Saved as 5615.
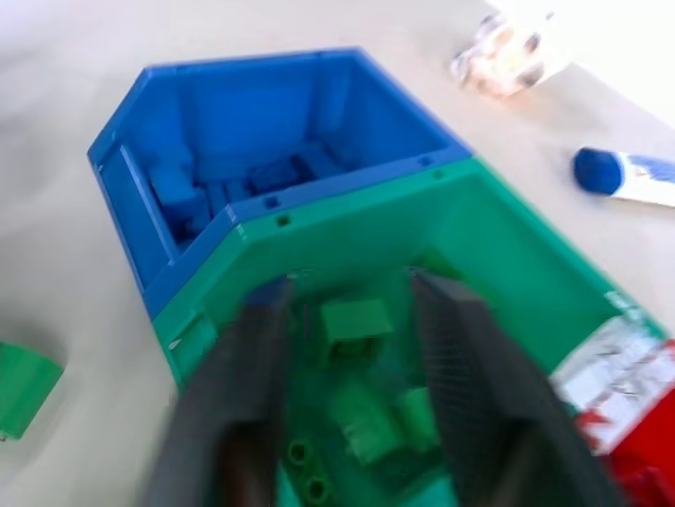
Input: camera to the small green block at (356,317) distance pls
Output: ~19.8cm.
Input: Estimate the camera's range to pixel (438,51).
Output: ~51.0cm.
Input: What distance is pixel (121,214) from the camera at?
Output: ~21.2cm.
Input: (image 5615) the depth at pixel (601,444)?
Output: ~14.0cm.
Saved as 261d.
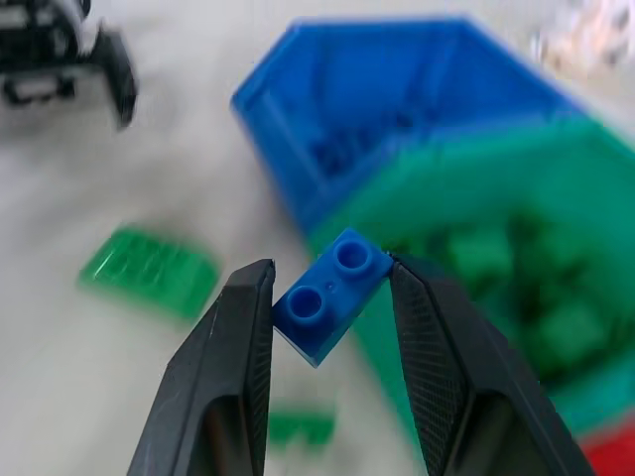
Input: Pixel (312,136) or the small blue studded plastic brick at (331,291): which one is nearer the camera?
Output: The small blue studded plastic brick at (331,291).
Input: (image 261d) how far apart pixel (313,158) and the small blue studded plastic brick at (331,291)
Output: ~12.8cm.
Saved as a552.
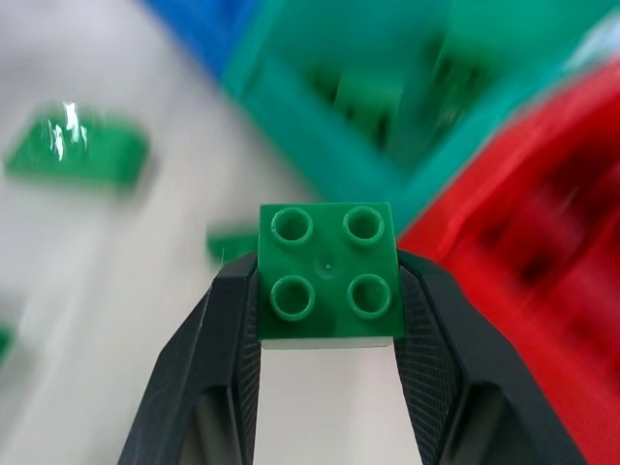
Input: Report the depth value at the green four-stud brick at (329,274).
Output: ~8.6cm.
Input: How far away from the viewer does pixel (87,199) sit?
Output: ~20.2cm.
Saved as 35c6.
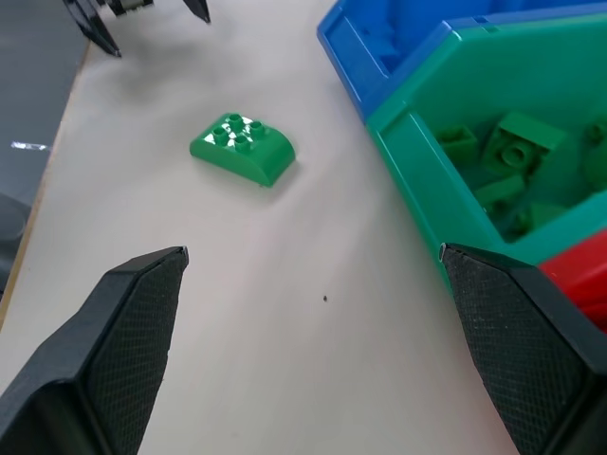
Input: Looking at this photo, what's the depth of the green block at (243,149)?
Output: ~22.7cm.
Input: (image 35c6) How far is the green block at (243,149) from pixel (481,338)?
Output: ~17.8cm.
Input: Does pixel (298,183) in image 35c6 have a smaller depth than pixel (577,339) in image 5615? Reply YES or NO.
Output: NO.
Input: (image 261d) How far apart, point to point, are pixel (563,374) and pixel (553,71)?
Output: ~39.0cm.
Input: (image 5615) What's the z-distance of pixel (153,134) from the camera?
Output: ~23.4cm.
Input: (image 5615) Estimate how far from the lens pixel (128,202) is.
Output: ~21.0cm.
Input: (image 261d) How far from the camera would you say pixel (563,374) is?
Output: ~18.7cm.
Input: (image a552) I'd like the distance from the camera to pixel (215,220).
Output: ~19.5cm.
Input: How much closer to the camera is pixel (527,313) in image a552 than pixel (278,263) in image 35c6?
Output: 7.5cm.
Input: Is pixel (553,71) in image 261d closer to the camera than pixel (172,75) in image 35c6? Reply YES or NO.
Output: NO.
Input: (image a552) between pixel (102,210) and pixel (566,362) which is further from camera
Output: Pixel (102,210).
